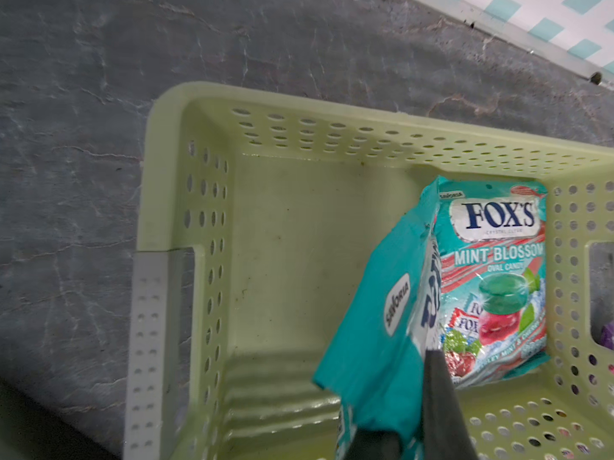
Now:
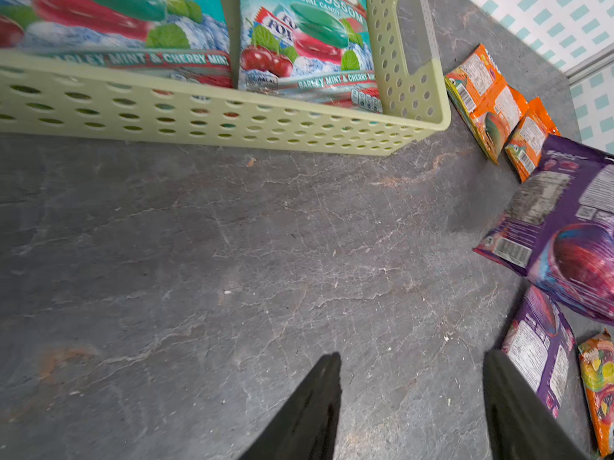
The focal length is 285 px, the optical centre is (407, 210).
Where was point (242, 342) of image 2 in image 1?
out of view
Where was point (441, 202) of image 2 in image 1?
hidden
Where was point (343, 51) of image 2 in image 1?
[522, 311]
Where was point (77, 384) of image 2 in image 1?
out of view
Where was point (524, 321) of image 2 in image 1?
out of view
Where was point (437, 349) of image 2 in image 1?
out of view
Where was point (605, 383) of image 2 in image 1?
out of view
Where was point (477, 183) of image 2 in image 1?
out of view
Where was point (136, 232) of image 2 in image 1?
out of view
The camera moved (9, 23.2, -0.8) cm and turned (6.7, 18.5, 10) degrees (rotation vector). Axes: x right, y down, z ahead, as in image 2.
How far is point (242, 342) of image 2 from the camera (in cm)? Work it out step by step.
Same point in image 1: out of view, so can't triangulate
Depth ≈ 19.1 cm
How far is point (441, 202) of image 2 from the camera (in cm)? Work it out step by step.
Same point in image 1: hidden, so can't triangulate
Depth ≈ 33.9 cm
